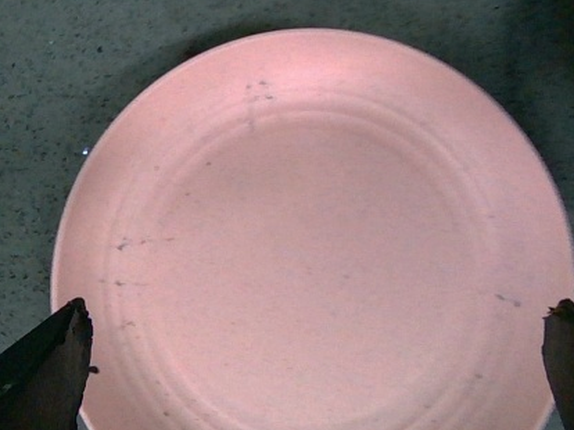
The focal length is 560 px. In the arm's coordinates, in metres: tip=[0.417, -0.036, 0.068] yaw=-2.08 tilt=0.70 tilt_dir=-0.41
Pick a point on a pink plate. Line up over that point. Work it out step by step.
Pink plate: at (315, 247)
Going straight down, the gripper lands at: (304, 309)
Error right in the image ~ 0.005 m
Error up in the image ~ 0.029 m
Image right, in the arm's axes = (cos(yaw), sin(yaw)) = (cos(-2.08), sin(-2.08)) = (-0.487, -0.873)
Image up, in the arm's axes = (-sin(yaw), cos(yaw)) = (0.873, -0.487)
Move = error right * image right + error up * image up = 0.005 * (-0.487, -0.873) + 0.029 * (0.873, -0.487) = (0.023, -0.018) m
Goal = tip + move = (0.417, -0.036) + (0.023, -0.018) = (0.440, -0.054) m
Distance to move = sqrt(0.023**2 + (-0.018)**2) = 0.029 m
Lined up before moving (within 0.02 m)? 0.029 >= 0.02, so no
